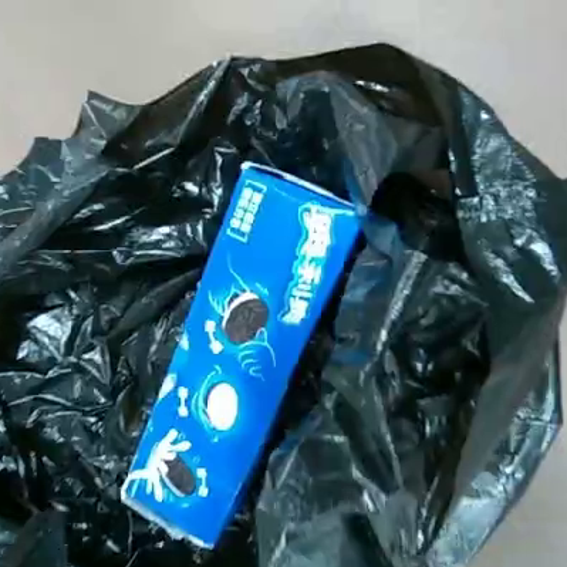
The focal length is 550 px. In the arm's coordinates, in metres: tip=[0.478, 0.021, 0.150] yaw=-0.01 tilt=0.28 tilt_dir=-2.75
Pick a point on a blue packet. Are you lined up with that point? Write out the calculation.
Blue packet: at (289, 233)
Spot straight below the gripper: (270, 417)
Offset right in the picture: about 0.007 m
Offset up in the picture: about 0.079 m
Picture right, in the arm's axes = (cos(yaw), sin(yaw)) = (cos(-0.01), sin(-0.01)) = (1.000, -0.010)
Picture up, in the arm's axes = (-sin(yaw), cos(yaw)) = (0.010, 1.000)
Move = offset right * picture right + offset up * picture up = 0.007 * (1.000, -0.010) + 0.079 * (0.010, 1.000) = (0.008, 0.079) m
Target = tip + move = (0.478, 0.021) + (0.008, 0.079) = (0.486, 0.100) m
Distance to move = sqrt(0.008^2 + 0.079^2) = 0.079 m
Lined up (within 0.02 m)? 0.079 >= 0.02, so no
